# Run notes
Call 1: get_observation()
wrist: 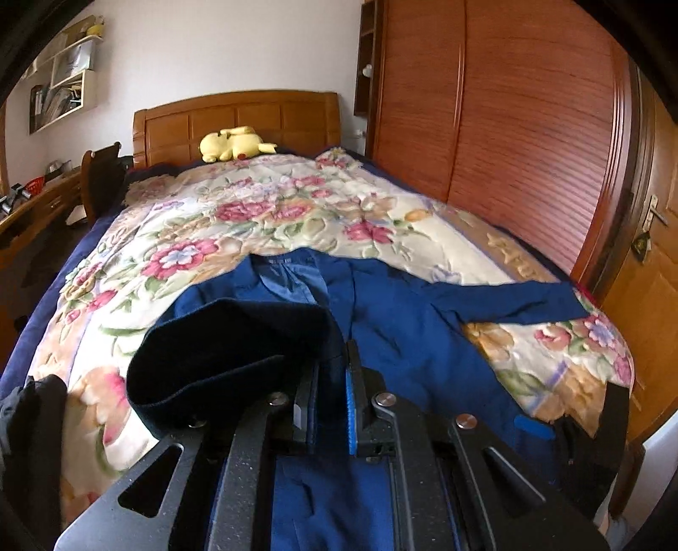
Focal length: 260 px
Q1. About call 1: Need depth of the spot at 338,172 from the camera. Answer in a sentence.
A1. The estimated depth of the spot at 338,172 from the camera is 122 cm.

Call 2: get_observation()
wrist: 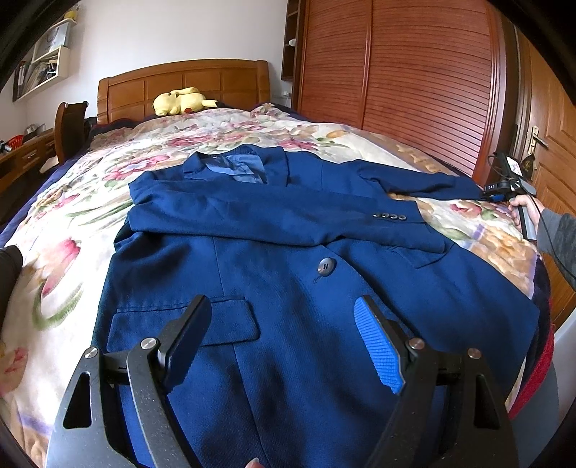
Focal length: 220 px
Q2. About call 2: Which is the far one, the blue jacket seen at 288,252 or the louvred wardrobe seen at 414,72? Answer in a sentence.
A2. Comparing how far the blue jacket seen at 288,252 and the louvred wardrobe seen at 414,72 are from the camera, the farther is the louvred wardrobe.

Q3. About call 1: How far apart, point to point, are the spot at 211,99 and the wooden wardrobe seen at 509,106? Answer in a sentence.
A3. Measured in 3D, the distance from the spot at 211,99 to the wooden wardrobe seen at 509,106 is 160 cm.

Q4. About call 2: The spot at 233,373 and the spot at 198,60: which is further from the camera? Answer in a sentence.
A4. Of the spot at 233,373 and the spot at 198,60, the one sitting further away is the spot at 198,60.

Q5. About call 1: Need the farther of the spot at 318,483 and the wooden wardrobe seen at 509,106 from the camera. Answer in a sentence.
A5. Of the spot at 318,483 and the wooden wardrobe seen at 509,106, the more remote from the camera is the wooden wardrobe seen at 509,106.

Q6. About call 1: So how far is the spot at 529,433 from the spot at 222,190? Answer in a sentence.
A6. The real-world distance between the spot at 529,433 and the spot at 222,190 is approximately 125 cm.

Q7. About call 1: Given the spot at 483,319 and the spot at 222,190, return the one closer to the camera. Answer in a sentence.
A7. For the spot at 483,319 versus the spot at 222,190, closer to the camera is the spot at 483,319.

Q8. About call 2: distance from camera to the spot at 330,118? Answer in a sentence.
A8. The spot at 330,118 lies at roughly 119 cm from the camera.

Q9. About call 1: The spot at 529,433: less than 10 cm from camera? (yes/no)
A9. No.

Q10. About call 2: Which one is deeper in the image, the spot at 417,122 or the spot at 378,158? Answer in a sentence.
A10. Between the spot at 378,158 and the spot at 417,122, the more distant from the lens is the spot at 417,122.

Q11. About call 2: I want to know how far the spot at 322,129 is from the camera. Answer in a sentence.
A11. Measured from the camera, the spot at 322,129 is 76 cm away.

